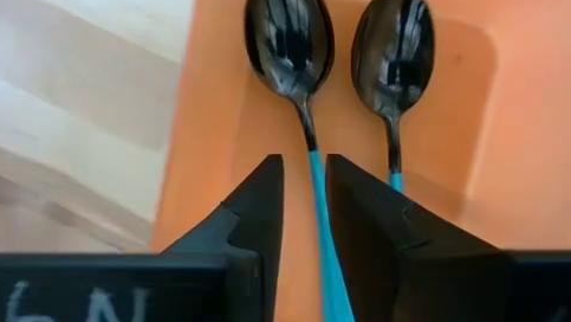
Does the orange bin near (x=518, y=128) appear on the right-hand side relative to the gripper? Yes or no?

Yes.

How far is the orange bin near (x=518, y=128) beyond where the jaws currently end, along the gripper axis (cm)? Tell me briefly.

About 6.1cm, forward only.

